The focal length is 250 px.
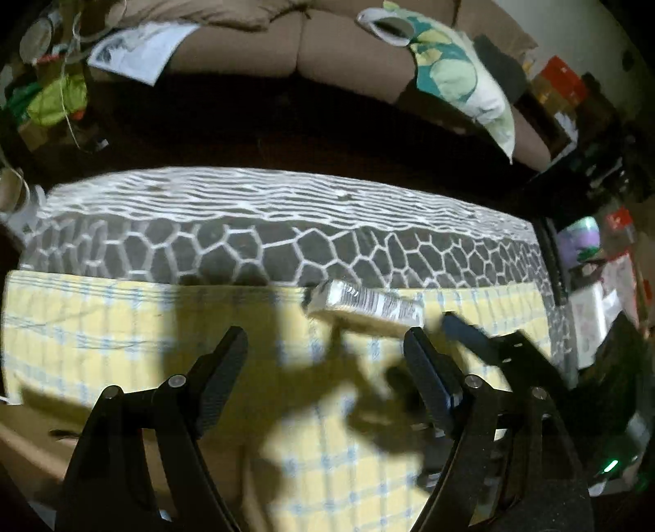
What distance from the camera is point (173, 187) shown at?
20.0 centimetres

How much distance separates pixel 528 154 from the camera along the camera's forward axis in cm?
75.8

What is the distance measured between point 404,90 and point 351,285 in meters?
0.63

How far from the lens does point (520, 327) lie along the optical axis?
0.27m

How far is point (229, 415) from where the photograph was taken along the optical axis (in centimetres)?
14.8

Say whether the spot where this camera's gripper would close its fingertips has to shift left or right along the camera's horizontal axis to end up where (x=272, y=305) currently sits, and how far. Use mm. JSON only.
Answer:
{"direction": "left", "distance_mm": 41}

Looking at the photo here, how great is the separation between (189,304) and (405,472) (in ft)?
0.79

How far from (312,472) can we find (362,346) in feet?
0.38

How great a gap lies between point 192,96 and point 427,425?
78.6cm

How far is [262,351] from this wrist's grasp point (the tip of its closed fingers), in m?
0.07

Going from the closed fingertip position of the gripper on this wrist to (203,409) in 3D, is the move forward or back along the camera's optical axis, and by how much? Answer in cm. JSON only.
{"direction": "back", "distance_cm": 6.4}

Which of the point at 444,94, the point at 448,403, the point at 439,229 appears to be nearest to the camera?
the point at 448,403

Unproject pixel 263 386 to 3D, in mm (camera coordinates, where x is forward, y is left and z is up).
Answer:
(164, 45, -89)

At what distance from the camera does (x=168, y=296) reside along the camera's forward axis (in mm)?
167

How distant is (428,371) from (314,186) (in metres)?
0.21

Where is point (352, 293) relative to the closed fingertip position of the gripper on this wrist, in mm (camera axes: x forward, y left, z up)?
(24, -17, 16)

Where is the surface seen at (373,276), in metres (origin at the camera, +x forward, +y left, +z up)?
(0.229, -0.044, -0.011)

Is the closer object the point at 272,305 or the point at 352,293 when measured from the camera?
the point at 352,293

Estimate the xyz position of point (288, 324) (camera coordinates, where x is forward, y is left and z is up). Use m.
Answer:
(0.187, 0.028, -0.046)

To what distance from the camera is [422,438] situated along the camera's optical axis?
183 mm

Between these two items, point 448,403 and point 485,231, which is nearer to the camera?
point 448,403

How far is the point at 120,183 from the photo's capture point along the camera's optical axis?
18.3 cm

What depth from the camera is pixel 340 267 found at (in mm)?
223

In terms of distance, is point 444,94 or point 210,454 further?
point 444,94

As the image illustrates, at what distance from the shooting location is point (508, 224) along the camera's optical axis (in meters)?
0.35

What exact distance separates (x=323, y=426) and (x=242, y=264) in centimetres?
14.4

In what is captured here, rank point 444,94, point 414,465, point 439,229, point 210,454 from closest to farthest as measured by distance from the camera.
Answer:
1. point 210,454
2. point 414,465
3. point 439,229
4. point 444,94
